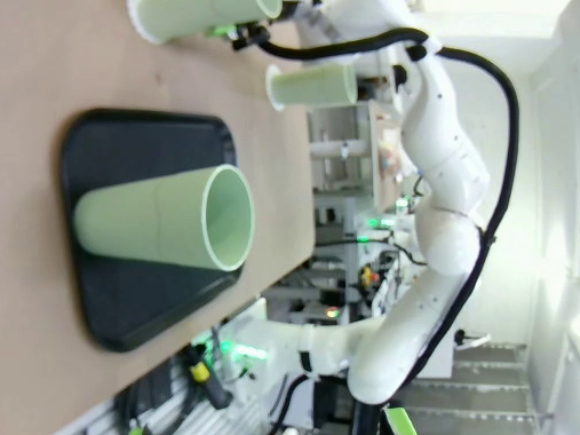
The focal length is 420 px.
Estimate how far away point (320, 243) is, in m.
2.39
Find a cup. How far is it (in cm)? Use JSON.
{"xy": [189, 218], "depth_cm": 30.7}
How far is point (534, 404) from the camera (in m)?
3.75
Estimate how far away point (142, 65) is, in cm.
45.3
